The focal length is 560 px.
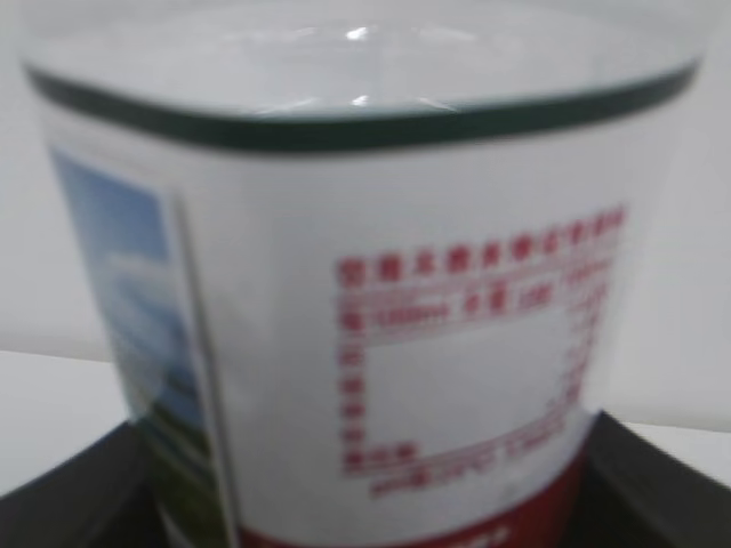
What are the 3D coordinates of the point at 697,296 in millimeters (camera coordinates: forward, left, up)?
(339, -197, -26)

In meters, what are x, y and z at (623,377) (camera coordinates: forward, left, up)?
(0.370, -0.168, -0.082)

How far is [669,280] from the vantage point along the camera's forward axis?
33.5cm

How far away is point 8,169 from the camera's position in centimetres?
32.9

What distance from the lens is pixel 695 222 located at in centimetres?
31.8

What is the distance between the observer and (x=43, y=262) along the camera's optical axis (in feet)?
1.18

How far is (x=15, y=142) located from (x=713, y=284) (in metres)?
0.41

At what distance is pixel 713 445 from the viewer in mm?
342

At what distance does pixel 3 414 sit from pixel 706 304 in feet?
1.36

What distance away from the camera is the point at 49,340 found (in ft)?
1.27

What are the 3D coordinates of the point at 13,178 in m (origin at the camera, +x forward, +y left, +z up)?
(0.332, 0.208, 0.044)

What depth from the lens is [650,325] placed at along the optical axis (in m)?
0.35

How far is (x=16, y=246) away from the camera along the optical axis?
0.35 m

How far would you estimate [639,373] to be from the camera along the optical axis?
368mm

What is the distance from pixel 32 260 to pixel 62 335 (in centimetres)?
5.7
